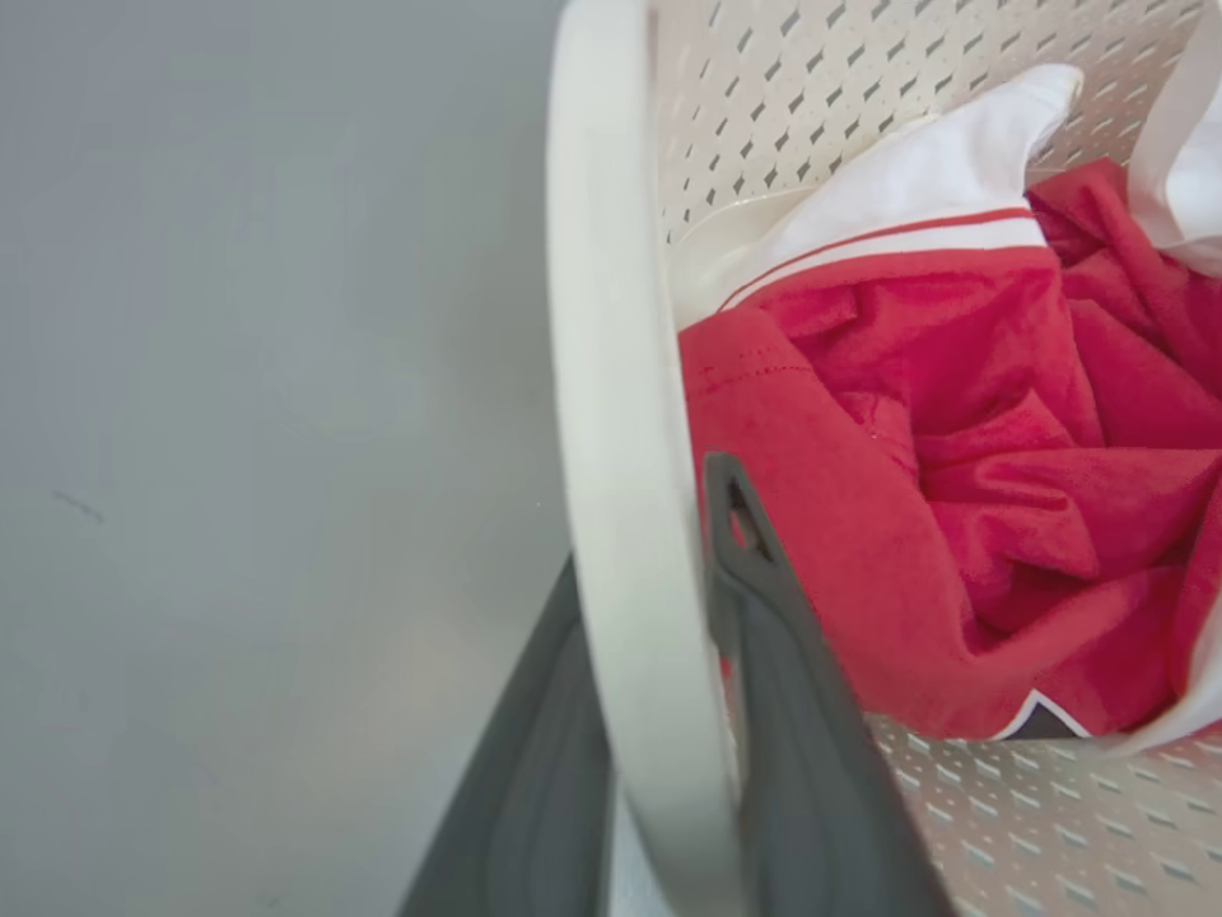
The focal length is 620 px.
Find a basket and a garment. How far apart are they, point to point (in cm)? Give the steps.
Basket: pixel (723, 99), depth: about 14.9 cm
Garment: pixel (1085, 405), depth: about 14.8 cm
Difference in the image plane: about 11.5 cm
Depth difference = 14.9 - 14.8 = 0.1 cm
Distance = sqrt(difference in the image plane^2 + depth difference^2) = sqrt(11.5^2 + 0.1^2) = 11.5 cm
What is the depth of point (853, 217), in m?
0.156
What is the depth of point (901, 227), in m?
0.151
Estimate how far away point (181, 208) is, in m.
0.190
